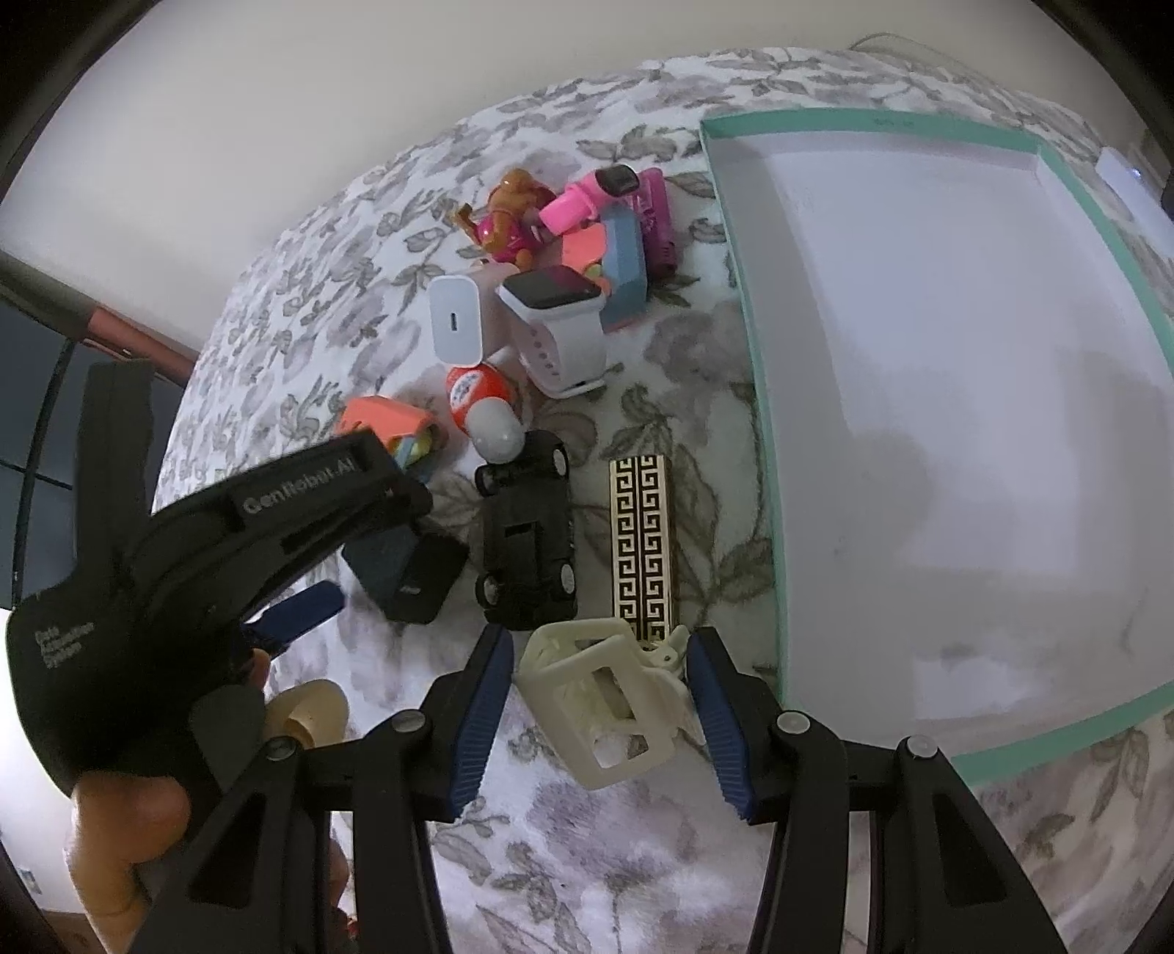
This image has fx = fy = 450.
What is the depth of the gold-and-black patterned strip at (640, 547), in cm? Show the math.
True size: about 2.0 cm
Opposite edges: (611, 549), (670, 546)
Size in pixels = sqrt((670 - 611)^2 + (549 - 546)^2) = 59 px
Distance = focal length * true size / size in pixels = 450 * 2.0 / 59 = 15.3 cm
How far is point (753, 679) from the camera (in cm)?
9.2
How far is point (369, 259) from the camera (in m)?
0.306
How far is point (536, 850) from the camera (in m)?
0.149
